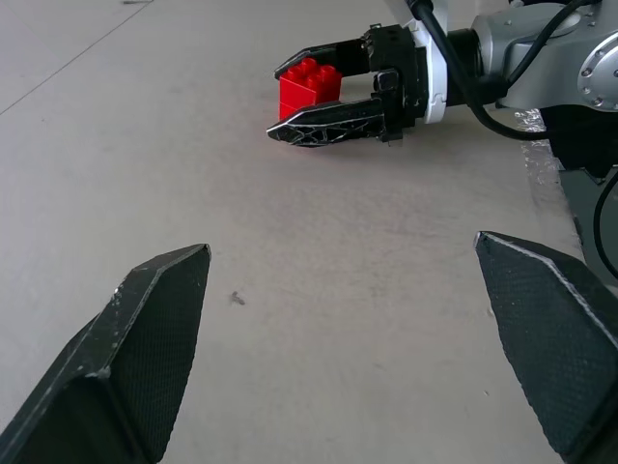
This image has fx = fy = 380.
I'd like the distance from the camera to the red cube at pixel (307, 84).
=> 242 millimeters
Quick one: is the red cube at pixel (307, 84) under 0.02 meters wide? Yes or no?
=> no
